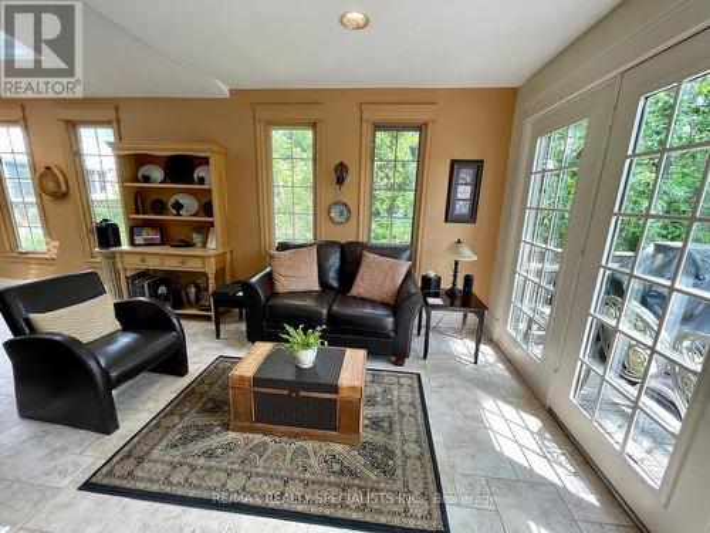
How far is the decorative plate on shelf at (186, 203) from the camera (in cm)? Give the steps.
Opposite edges: (168, 204), (199, 204)
Actual size ≈ 36.0 cm
Apparent size = 199 - 168 = 31 px
Focal length ≈ 290 px
Depth = focal length × actual size / apparent size = 290 × 36.0 / 31 = 336.8 cm
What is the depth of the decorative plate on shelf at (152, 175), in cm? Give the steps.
Opposite edges: (137, 173), (164, 173)
Actual size ≈ 31.5 cm
Apparent size = 164 - 137 = 27 px
Depth = focal length × actual size / apparent size = 290 × 31.5 / 27 = 338.3 cm
